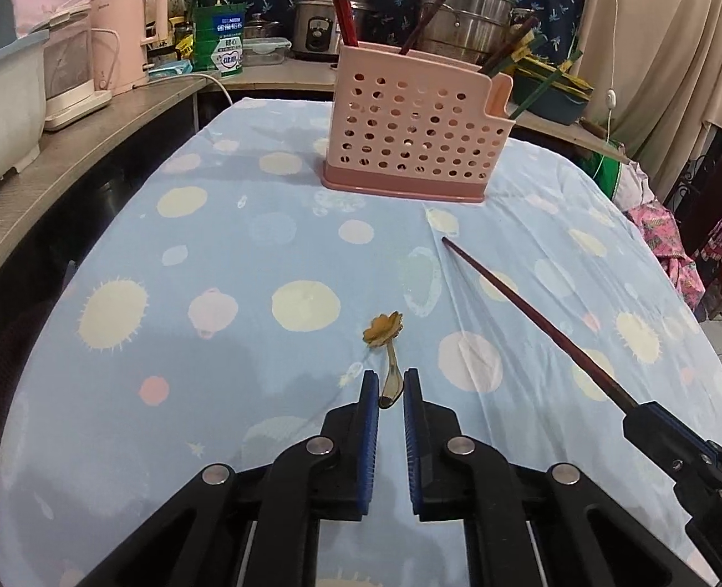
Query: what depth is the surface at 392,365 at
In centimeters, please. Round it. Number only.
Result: 20
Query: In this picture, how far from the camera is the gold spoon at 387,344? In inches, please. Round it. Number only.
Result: 8
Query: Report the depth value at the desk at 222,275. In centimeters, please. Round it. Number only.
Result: 24
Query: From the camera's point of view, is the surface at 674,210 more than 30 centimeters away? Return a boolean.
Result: True
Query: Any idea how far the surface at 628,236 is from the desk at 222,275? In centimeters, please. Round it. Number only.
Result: 51
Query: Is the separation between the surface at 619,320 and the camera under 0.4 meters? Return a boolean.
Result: True
